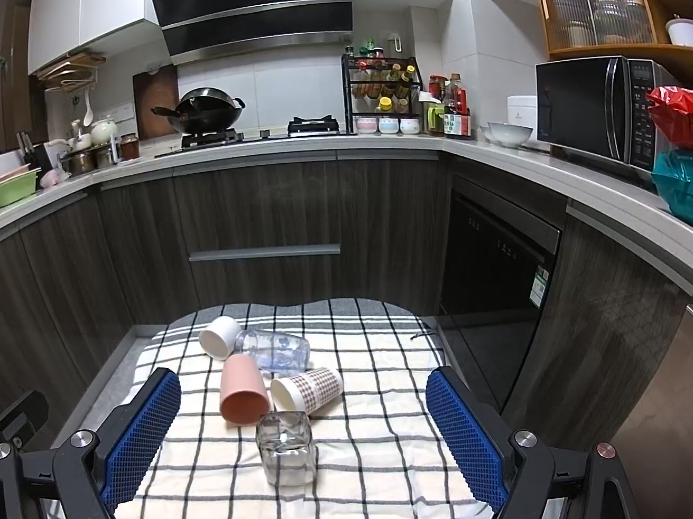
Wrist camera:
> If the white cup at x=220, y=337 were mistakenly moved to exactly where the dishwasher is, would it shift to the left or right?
right
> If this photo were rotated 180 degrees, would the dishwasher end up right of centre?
no
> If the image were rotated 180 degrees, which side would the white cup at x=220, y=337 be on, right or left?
right
